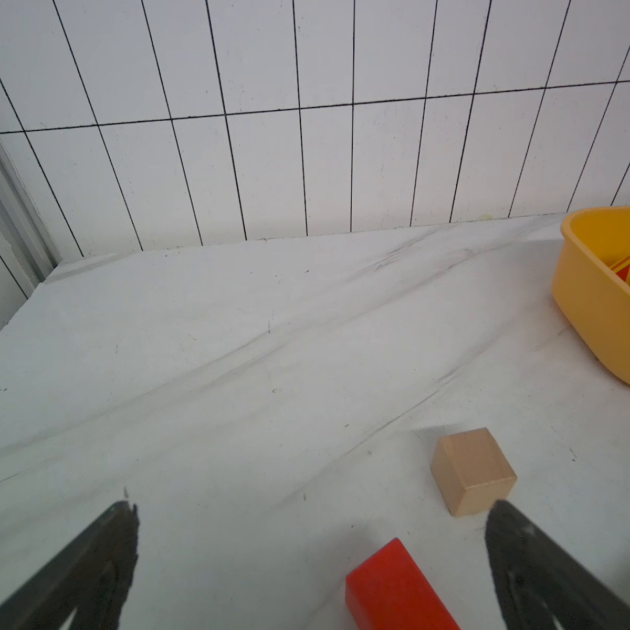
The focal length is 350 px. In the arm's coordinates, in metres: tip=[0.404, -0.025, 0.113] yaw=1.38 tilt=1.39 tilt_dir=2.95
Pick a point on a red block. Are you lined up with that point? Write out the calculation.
Red block: at (396, 589)
Spot straight below the gripper: below the image
Offset right in the image ≈ 0.035 m
Offset up in the image ≈ 0.006 m
Image right, in the arm's axes = (cos(yaw), sin(yaw)) = (cos(1.38), sin(1.38)) = (0.190, 0.982)
Image up, in the arm's axes = (-sin(yaw), cos(yaw)) = (-0.982, 0.190)
Move = offset right × image right + offset up × image up = 0.035 × (0.190, 0.982) + 0.006 × (-0.982, 0.190) = (0.001, 0.036) m
New position = tip + move = (0.404, -0.025) + (0.001, 0.036) = (0.405, 0.011) m
Distance to move = √(0.001² + 0.036²) = 0.036 m
Lined up (within 0.02 m)? 0.036 ≥ 0.02, so no
